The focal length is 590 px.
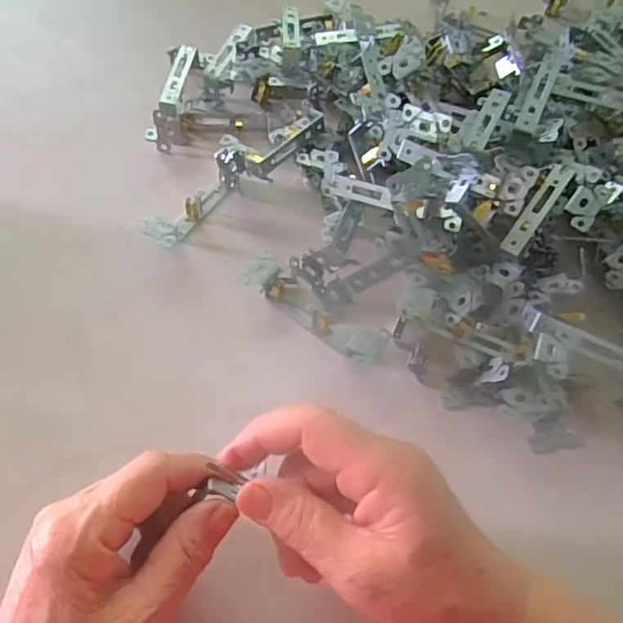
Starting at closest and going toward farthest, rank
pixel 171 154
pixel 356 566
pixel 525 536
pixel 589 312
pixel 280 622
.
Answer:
pixel 356 566 → pixel 280 622 → pixel 525 536 → pixel 589 312 → pixel 171 154

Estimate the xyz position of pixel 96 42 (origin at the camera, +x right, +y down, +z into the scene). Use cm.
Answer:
(-19.0, -23.7, 52.5)

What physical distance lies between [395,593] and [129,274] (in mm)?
280

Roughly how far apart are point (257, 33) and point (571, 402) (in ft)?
1.250

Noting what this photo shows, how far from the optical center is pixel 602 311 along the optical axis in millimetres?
420

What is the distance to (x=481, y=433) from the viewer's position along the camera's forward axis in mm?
378

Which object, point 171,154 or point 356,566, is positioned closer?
point 356,566

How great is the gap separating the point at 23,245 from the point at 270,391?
0.211 metres

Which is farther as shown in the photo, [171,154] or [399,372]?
[171,154]

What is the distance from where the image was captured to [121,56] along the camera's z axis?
51.6 cm

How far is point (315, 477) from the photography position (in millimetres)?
281

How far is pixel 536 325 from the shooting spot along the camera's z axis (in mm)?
367

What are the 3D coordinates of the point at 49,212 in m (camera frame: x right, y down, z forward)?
(-0.195, -0.073, 0.443)

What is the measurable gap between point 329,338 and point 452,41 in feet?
0.858

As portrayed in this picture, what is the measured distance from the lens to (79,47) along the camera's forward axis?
0.523 metres

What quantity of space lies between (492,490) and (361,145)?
0.859ft

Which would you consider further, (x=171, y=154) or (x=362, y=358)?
(x=171, y=154)

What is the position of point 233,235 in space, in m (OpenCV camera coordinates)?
(-0.056, -0.055, 0.429)

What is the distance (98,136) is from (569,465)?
1.393 ft

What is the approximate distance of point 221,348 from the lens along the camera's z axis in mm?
394

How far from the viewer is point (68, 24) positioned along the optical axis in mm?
535

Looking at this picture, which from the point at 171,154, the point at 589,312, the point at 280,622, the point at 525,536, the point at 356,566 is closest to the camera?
the point at 356,566

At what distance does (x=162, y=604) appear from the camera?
10.05 inches
